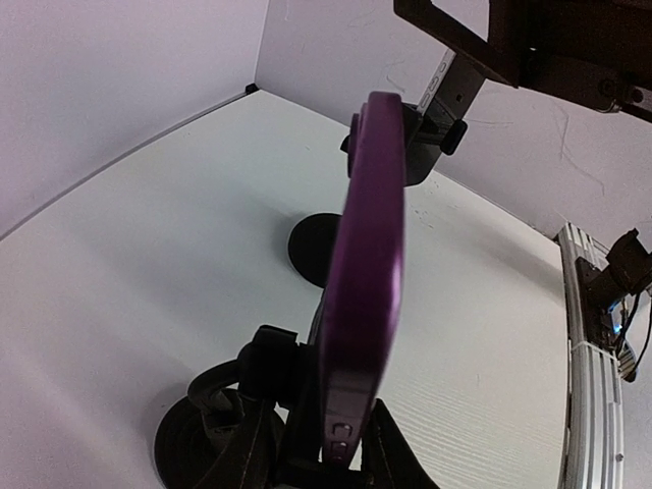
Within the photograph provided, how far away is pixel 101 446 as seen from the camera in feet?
0.696

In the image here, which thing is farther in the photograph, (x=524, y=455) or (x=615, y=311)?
(x=615, y=311)

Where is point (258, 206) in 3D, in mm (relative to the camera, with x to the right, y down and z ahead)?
(-76, -42, 447)

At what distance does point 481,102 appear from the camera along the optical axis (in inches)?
21.53

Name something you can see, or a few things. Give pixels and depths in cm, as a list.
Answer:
- phone (365, 275): 4.5 cm
- stand (204, 448): 23.0 cm

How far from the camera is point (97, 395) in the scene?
0.788 feet

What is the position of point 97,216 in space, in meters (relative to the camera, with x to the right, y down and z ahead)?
(-0.271, -0.027, 0.372)

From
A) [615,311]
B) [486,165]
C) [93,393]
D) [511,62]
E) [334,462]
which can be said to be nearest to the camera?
[334,462]

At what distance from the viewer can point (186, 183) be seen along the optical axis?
0.446m

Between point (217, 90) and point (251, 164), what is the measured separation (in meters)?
0.242

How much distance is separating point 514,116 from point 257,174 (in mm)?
463

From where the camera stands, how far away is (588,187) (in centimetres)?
53.3

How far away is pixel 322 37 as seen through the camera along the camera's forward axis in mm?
604

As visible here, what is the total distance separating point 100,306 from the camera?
298 millimetres

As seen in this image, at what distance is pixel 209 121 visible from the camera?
0.568 metres

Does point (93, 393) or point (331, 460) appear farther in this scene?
point (93, 393)

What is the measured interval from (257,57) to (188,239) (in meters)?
0.501

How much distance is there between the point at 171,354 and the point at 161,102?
41.8cm
